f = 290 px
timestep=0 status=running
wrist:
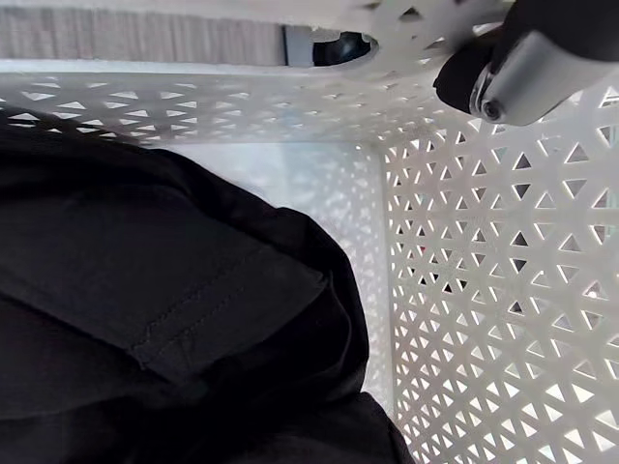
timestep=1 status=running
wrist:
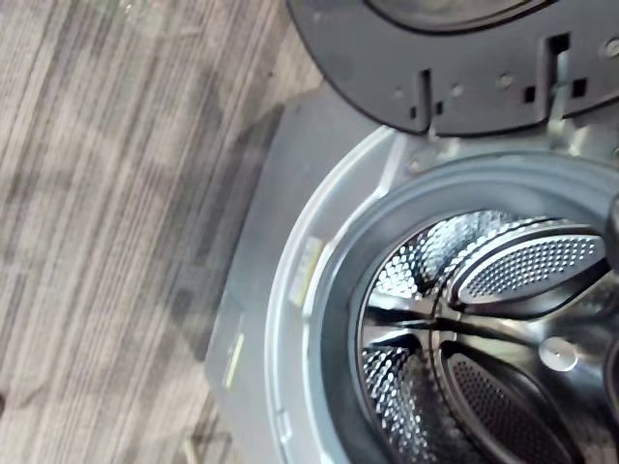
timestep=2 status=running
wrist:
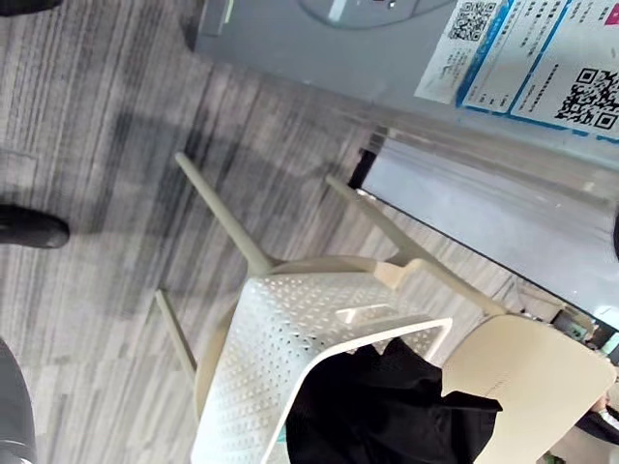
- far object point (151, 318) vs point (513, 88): point (151, 318)
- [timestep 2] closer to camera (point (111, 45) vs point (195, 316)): point (111, 45)
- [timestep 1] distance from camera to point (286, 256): 36.3 cm
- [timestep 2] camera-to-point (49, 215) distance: 59.3 cm
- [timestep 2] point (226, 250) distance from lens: 82.7 cm
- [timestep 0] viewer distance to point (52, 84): 6.2 cm
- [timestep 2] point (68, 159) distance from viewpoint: 57.4 cm
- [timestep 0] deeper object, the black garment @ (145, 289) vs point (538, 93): the black garment @ (145, 289)
